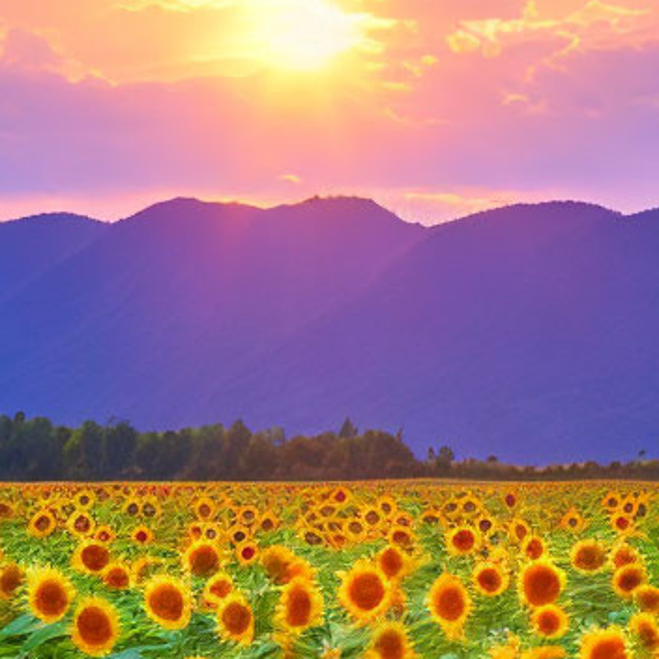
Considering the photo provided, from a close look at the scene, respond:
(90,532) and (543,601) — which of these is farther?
(90,532)

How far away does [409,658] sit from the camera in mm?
6897

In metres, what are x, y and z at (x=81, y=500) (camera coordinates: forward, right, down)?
(19.47, -2.97, 2.05)

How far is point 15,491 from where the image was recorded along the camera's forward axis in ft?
93.0

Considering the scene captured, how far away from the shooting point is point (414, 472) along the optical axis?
188 feet

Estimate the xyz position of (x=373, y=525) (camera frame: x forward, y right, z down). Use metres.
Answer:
(13.98, 0.38, 1.67)

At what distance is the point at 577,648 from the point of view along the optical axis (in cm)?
742

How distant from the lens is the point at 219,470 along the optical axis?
2390 inches

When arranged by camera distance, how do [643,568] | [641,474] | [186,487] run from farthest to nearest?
[641,474]
[186,487]
[643,568]

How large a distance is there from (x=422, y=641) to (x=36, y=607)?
1838 millimetres

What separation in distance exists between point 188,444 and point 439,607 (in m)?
59.1

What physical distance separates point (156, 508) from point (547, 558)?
37.2 ft

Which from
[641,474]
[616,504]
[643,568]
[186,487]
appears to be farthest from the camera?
[641,474]

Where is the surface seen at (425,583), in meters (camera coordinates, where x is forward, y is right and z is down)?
(9.98, 0.59, 1.54)

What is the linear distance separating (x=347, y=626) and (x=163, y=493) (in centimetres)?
1830

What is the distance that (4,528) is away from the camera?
49.4ft

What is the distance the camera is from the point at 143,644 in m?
7.51

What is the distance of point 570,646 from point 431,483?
34.3 m

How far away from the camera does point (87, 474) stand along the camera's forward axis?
67688 mm

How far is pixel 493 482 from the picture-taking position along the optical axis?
47.8 metres

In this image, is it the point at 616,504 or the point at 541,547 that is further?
the point at 616,504

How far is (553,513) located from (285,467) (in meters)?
40.4
